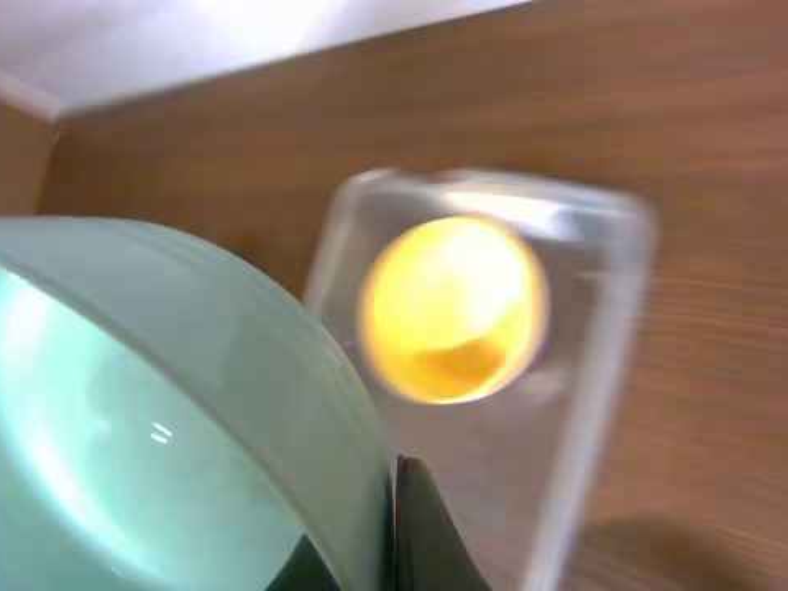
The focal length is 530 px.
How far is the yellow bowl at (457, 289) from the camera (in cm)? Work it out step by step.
Physical span ≈ 11.9 cm
Opposite edges: (453, 217), (453, 401)
Span in the image = 401 - 217 = 184 px
Depth = focal length × physical span / span in the image = 530 × 11.9 / 184 = 34.3 cm
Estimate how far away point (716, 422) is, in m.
0.297
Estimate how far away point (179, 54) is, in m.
0.638
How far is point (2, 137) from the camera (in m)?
0.867
